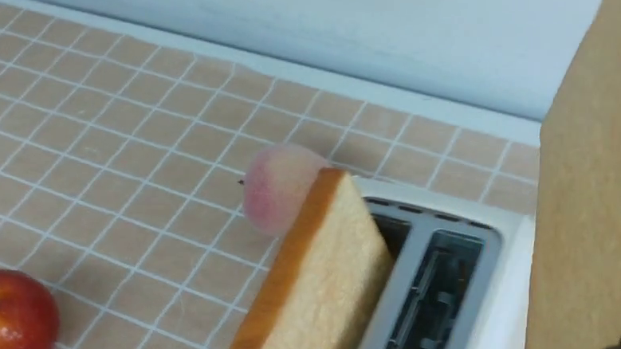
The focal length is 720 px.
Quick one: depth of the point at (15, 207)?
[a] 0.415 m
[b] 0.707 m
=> b
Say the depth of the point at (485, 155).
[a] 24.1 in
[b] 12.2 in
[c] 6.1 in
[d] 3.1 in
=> a
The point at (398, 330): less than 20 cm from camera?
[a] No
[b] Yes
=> a
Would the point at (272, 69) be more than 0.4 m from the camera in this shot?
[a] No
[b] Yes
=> b
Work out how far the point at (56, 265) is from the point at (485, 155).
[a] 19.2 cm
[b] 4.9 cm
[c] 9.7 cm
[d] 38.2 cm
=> d
